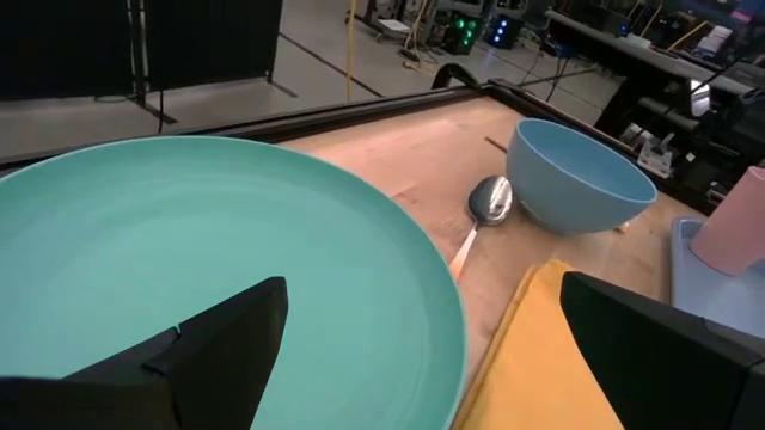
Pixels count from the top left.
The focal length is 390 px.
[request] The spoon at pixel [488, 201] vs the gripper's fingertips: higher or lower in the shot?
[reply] higher
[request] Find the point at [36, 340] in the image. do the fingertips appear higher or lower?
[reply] higher
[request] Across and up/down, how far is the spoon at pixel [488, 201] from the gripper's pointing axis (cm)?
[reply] 8.8 centimeters to the right, 5.6 centimeters down
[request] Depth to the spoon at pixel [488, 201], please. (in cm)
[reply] approximately 37.3 centimeters
